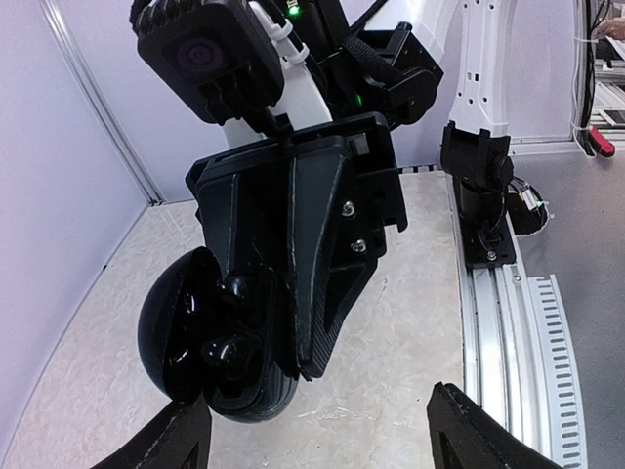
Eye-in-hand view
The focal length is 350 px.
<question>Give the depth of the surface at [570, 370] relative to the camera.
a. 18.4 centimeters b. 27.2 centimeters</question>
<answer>b. 27.2 centimeters</answer>
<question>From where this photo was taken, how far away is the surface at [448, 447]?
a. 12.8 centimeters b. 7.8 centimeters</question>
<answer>b. 7.8 centimeters</answer>
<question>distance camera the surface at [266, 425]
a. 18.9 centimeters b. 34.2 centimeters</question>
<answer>b. 34.2 centimeters</answer>
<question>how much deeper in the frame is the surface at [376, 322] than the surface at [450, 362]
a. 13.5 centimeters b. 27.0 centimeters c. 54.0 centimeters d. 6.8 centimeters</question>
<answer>d. 6.8 centimeters</answer>
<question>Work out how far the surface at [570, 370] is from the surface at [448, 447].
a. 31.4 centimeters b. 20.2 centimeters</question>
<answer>a. 31.4 centimeters</answer>
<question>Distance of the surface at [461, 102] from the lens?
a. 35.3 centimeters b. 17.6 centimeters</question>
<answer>a. 35.3 centimeters</answer>
